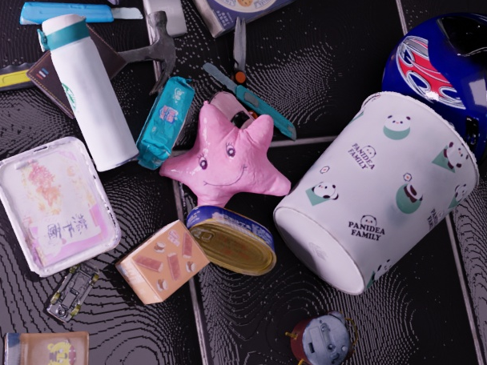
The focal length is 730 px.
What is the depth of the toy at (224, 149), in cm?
112.0
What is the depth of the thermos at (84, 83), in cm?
104.7
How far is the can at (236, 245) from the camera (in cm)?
111.7
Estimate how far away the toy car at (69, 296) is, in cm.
104.2
